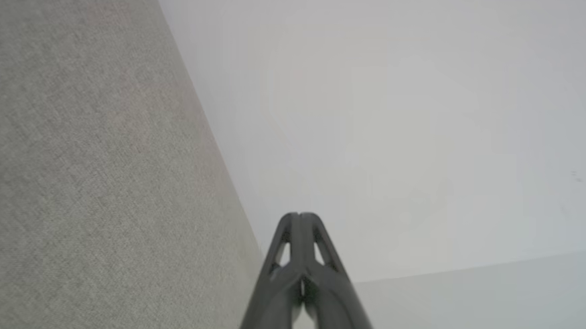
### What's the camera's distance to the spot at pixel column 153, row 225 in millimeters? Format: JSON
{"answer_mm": 239}

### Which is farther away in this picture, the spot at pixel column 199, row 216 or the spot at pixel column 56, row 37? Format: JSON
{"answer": "spot at pixel column 199, row 216"}

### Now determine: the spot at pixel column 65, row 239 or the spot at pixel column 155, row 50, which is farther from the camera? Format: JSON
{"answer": "spot at pixel column 155, row 50"}

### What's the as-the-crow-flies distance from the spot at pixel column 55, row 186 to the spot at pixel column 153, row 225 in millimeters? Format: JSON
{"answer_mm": 78}

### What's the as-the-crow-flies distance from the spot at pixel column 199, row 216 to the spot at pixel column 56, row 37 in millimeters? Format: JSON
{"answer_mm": 174}

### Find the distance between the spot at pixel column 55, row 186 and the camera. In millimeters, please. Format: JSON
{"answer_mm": 173}

